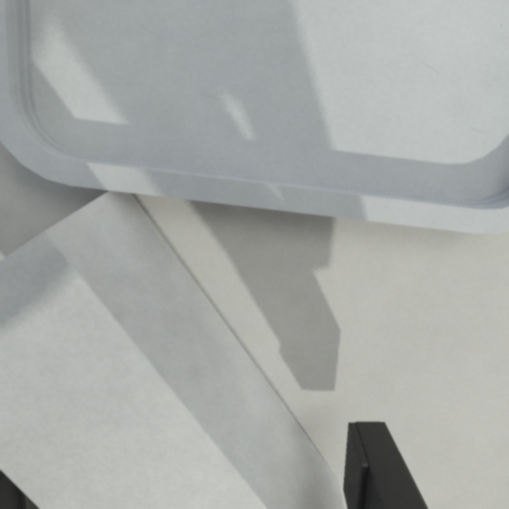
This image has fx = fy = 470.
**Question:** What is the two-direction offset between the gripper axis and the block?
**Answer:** 0.6cm to the left, 3.4cm up

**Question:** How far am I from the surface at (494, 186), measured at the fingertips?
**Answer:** around 9.2cm

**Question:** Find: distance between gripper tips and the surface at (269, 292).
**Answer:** around 4.2cm

